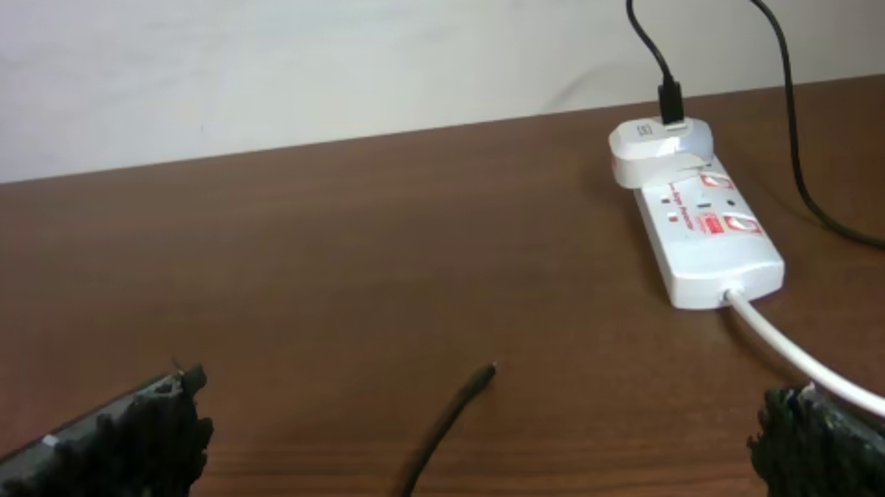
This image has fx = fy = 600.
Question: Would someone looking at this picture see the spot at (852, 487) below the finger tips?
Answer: yes

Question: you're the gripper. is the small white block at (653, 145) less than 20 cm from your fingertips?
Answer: no

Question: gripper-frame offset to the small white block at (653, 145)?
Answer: 11.2 cm right, 7.4 cm down and 32.2 cm forward

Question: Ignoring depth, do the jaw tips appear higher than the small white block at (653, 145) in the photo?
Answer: no

